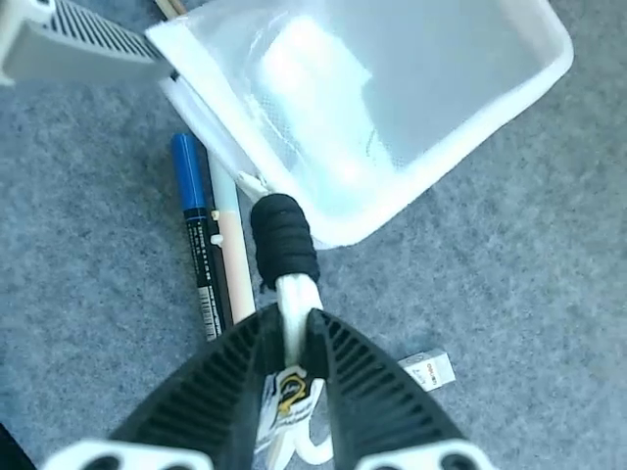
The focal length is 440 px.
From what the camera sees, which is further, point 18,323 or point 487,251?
point 487,251

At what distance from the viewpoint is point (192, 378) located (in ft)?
0.308

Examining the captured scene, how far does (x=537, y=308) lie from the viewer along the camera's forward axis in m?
0.261

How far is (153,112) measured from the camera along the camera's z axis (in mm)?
235

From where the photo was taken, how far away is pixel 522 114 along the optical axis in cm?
27.4

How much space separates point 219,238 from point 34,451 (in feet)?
0.444

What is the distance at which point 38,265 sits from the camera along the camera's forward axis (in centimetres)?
21.9

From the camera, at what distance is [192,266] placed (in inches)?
9.13

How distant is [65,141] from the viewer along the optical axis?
0.227 m

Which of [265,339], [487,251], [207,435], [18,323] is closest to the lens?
[207,435]

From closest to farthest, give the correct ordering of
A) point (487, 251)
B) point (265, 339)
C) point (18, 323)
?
point (265, 339)
point (18, 323)
point (487, 251)

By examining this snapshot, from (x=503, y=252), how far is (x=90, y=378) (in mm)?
233

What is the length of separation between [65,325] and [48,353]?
0.015 metres

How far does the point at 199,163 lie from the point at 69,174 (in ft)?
0.212

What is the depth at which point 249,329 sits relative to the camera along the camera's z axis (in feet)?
0.371

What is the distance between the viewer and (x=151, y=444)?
0.253 feet

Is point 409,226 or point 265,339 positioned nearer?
point 265,339

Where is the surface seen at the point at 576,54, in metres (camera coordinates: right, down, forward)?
(0.162, -0.117, 0.285)

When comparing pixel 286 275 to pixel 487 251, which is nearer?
pixel 286 275

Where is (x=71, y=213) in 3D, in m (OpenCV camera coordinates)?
(-0.129, -0.011, 0.224)

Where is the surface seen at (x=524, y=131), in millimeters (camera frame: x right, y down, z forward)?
(122, -64, 273)

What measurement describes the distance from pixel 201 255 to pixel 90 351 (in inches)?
2.82

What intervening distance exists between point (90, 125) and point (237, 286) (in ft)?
0.370
